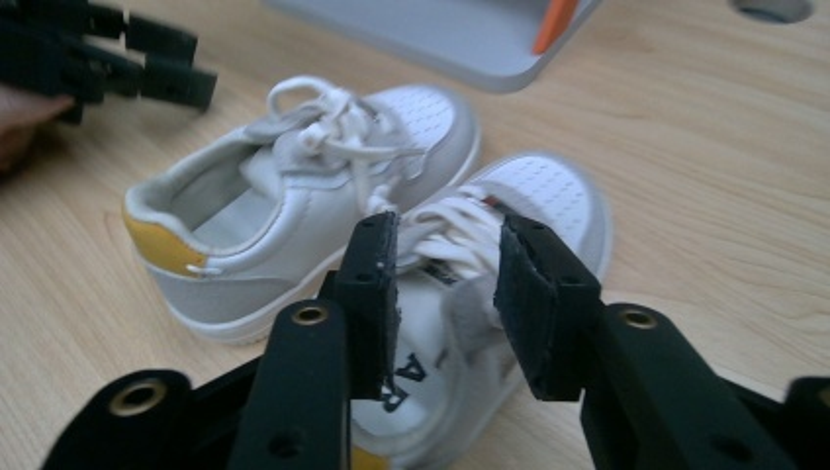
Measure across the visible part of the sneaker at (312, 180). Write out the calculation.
True size ≈ 14.7 cm
Edge pixels: (161, 288), (441, 90)
Size in the image = √((441 − 161)² + (288 − 90)²) = 343 px
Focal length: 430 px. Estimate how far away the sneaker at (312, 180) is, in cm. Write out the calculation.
Distance = focal length × true size ÷ size in the image = 430 × 14.7 ÷ 343 = 18.4 cm
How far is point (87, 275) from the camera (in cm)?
20.9
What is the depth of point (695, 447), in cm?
4.7
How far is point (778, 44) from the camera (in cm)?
26.1
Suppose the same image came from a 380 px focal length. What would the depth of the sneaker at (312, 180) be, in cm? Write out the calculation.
Distance = focal length × true size ÷ size in the image = 380 × 14.7 ÷ 343 = 16.3 cm
